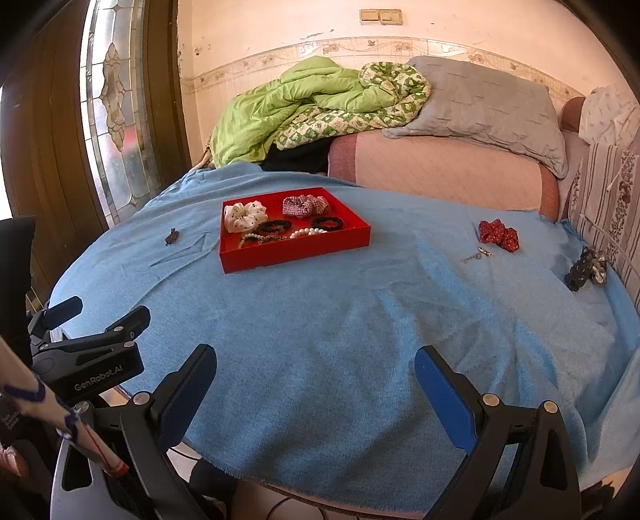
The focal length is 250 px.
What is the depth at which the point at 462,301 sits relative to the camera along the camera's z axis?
0.272 m

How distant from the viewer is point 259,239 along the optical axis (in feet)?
1.360

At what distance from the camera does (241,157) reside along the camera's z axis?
764 millimetres

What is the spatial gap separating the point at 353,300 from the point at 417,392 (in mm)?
138

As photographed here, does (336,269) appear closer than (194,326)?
No

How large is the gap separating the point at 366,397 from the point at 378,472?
67mm

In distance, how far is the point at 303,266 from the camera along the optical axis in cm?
35.2

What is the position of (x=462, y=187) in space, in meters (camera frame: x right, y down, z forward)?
(0.433, -0.260, 0.598)

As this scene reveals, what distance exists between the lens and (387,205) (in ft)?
1.795

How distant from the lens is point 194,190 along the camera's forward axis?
2.173 feet

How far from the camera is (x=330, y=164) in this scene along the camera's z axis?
756mm

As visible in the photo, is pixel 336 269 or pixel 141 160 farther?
pixel 141 160

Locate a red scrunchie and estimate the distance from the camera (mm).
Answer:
[498, 236], 363 mm

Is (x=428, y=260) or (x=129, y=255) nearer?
(x=428, y=260)

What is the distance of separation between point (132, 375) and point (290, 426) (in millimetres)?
124

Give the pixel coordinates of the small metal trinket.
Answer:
(478,255)

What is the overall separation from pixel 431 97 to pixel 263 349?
78.4cm

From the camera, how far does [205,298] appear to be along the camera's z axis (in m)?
0.297

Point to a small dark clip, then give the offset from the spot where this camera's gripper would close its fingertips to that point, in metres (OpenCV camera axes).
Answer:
(171,237), offset (-0.294, -0.115, 0.305)

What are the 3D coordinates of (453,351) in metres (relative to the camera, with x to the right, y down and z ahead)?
(0.139, 0.076, 0.213)

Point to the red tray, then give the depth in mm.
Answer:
(294, 256), 365 mm

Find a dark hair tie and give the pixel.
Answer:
(584, 272)

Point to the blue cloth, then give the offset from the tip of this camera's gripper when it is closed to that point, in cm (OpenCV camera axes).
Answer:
(320,320), offset (0.4, 1.2, 13.3)
